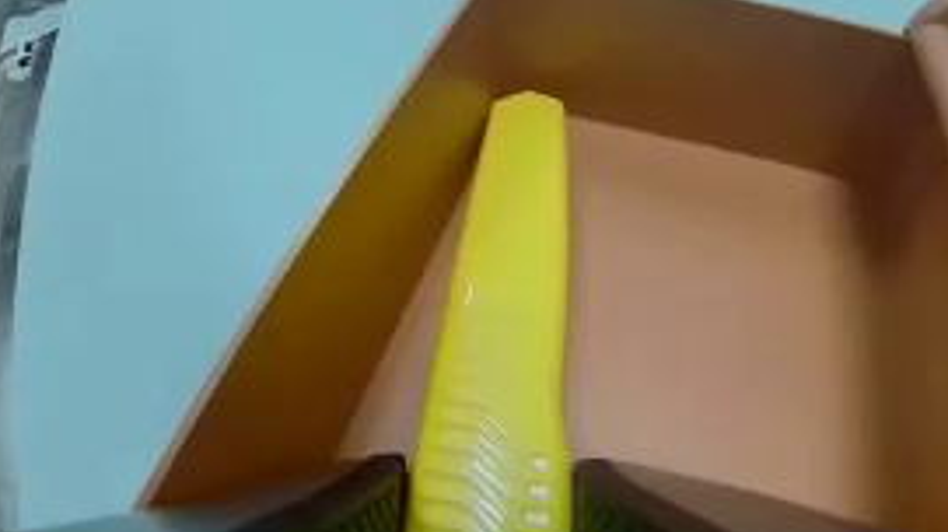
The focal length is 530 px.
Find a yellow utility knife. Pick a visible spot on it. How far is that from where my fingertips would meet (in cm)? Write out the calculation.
Where the fingertips would meet: pixel (471, 457), depth ≈ 10.7 cm
Yellow utility knife: pixel (494, 369), depth ≈ 10.9 cm
Ahead = object depth − fingertip depth = 10.9 − 10.7 = 0.2 cm
Right of the fingertips ≈ 0.5 cm
Down from the fingertips ≈ -1.9 cm
Straight-line distance = √(ahead² + right² + down²) = √(0.2² + 0.5² + (-1.9)²) = 2.0 cm
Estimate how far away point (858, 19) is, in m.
0.223
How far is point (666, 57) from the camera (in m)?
0.148
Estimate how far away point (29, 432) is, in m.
0.114
